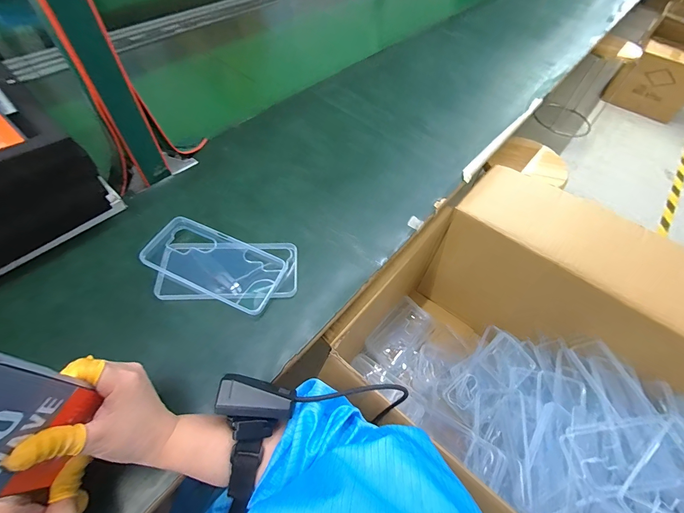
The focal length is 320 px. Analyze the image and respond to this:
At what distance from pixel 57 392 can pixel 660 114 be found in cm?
298.8

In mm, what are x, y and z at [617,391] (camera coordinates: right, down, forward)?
(486, 239, 567)

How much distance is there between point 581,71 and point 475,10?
1066mm

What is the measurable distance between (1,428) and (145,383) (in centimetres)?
9.2

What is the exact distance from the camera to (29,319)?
37.2 cm

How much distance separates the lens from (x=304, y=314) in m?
0.404

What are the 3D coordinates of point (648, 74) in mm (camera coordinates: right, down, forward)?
(1857, -1106, 1954)

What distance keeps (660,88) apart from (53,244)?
9.645ft

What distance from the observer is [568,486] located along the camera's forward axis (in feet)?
1.510

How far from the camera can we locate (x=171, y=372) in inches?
13.90

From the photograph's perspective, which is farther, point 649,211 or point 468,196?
point 649,211

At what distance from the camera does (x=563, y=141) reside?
1.944 meters

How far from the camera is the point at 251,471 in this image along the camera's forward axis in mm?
282

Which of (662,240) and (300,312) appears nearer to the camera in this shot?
(300,312)

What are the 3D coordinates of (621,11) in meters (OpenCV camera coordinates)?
(1.013, -0.886, 1.168)

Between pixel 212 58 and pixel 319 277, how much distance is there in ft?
2.810

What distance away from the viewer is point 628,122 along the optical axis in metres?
1.994

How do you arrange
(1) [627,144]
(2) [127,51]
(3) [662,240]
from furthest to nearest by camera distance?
1. (1) [627,144]
2. (2) [127,51]
3. (3) [662,240]

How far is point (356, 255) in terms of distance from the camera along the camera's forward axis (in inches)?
18.25

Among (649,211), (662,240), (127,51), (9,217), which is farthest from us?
(649,211)

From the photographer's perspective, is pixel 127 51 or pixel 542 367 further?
pixel 127 51

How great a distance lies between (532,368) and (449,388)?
16.0 centimetres

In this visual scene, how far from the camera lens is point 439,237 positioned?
0.666m
